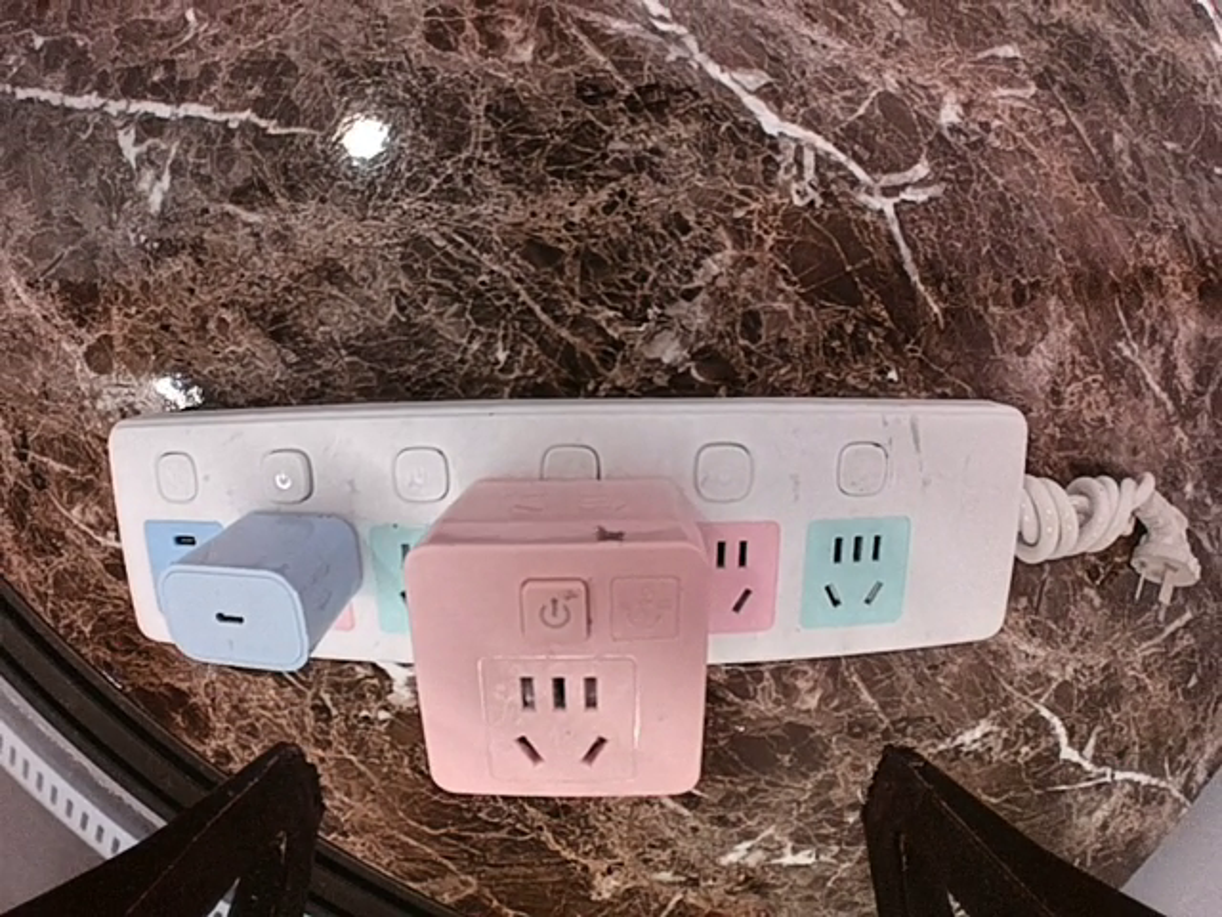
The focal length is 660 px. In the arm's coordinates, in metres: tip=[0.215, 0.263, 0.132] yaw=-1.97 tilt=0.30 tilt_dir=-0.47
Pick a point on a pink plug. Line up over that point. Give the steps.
Pink plug: pixel (558, 593)
Where the gripper would land: (593, 698)
Gap right in the image ≈ -0.006 m
Gap up in the image ≈ 0.022 m
Image right, in the arm's axes = (cos(yaw), sin(yaw)) = (cos(-1.97), sin(-1.97)) = (-0.389, -0.921)
Image up, in the arm's axes = (-sin(yaw), cos(yaw)) = (0.921, -0.389)
Move = gap right × image right + gap up × image up = -0.006 × (-0.389, -0.921) + 0.022 × (0.921, -0.389) = (0.023, -0.003) m
Target = tip + move = (0.215, 0.263) + (0.023, -0.003) = (0.238, 0.260) m
Distance to move = √(0.023² + (-0.003)²) = 0.023 m
Lined up to begin with (within 0.02 m)? 0.023 ≥ 0.02, so no
